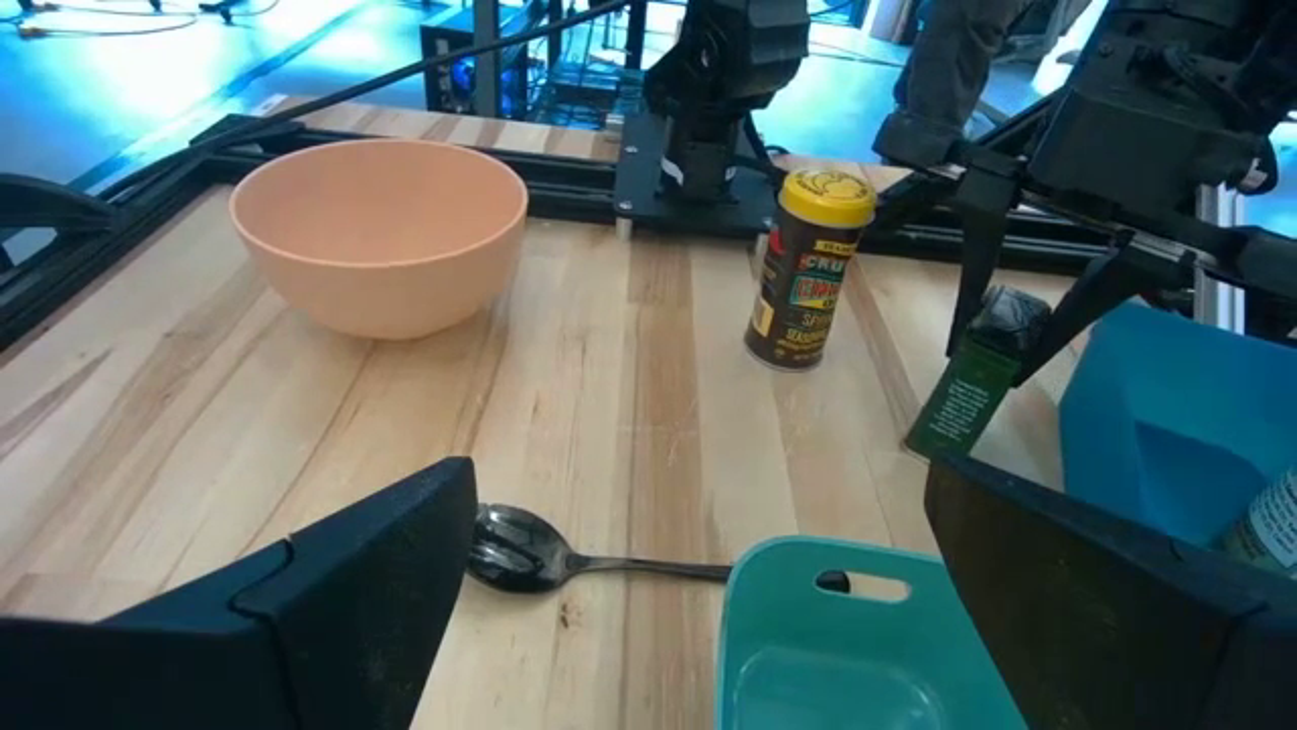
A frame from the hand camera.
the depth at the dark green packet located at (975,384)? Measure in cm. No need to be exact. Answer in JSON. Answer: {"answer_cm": 31}
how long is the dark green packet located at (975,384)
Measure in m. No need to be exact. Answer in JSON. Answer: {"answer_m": 0.09}
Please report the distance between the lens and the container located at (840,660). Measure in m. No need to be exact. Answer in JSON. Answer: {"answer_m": 0.25}
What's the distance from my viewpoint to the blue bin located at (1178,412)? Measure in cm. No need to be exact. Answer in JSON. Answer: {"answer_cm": 38}
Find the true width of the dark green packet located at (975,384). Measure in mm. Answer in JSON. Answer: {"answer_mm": 28}
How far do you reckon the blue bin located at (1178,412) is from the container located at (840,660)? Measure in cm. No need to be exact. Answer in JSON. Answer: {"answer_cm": 29}
